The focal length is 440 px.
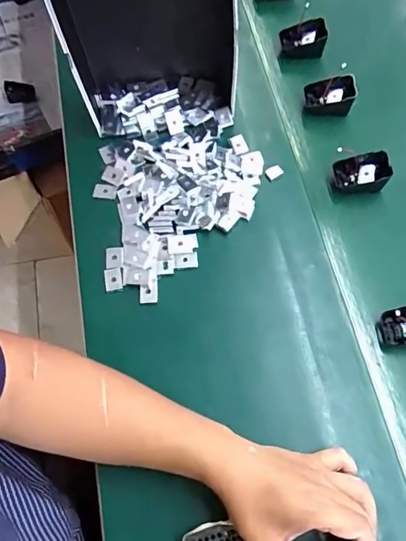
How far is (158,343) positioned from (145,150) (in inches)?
10.08

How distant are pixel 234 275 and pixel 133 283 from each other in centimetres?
11.8

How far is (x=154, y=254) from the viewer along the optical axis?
0.538 metres

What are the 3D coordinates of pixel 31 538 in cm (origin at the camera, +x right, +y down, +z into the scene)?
(-14.7, 23.6, 37.9)

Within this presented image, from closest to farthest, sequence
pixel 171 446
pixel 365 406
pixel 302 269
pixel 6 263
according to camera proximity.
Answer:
pixel 171 446, pixel 365 406, pixel 302 269, pixel 6 263

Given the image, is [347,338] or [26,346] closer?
[26,346]

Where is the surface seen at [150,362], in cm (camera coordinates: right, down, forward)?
(-6.4, 12.1, 56.0)

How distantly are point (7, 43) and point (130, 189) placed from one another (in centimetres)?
92.6

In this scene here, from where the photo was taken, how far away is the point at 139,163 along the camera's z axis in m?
0.598

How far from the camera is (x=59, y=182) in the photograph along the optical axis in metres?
1.060

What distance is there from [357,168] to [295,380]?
0.931 ft

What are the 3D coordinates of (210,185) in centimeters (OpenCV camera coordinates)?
(1.2, -10.3, 57.1)

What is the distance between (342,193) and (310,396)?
265 millimetres

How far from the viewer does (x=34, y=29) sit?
4.015 ft

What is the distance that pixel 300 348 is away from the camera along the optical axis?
484 mm

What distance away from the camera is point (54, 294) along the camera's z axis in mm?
1371

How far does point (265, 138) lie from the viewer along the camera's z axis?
0.630 m

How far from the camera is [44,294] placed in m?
1.368

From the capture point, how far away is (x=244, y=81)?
67.1 centimetres

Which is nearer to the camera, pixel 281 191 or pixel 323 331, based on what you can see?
pixel 323 331

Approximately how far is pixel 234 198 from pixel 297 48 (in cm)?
29.0

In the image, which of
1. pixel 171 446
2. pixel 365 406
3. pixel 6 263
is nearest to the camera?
pixel 171 446

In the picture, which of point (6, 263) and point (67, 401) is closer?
point (67, 401)
